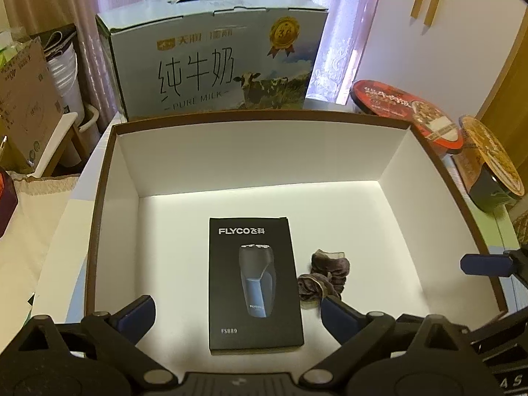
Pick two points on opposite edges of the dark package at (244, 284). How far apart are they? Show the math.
True size: about 7.7 cm
Endpoints: (209, 285), (297, 283)
Size in the image = sqrt((297 - 209)^2 + (285 - 283)^2) = 88 px
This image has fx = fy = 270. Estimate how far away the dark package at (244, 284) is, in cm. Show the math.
Depth = focal length * true size / size in the image = 270 * 7.7 / 88 = 23.6 cm
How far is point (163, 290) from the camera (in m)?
0.270
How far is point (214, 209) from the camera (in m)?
0.321
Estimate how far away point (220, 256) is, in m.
0.244
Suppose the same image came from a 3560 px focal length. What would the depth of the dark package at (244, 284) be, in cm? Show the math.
Depth = focal length * true size / size in the image = 3560 * 7.7 / 88 = 311.5 cm
